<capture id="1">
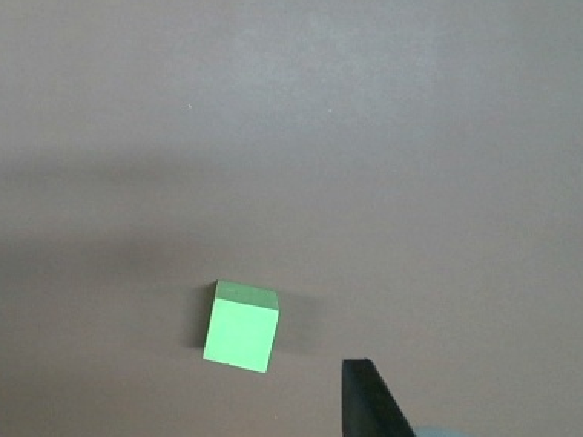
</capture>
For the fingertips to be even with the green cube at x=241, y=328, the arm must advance 0.365m.
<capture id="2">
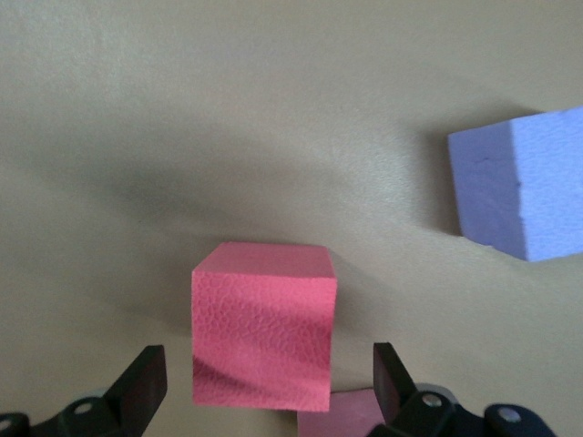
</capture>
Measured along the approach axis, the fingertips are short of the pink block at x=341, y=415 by 0.022m.
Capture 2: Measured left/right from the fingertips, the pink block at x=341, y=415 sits 0.037m to the right.
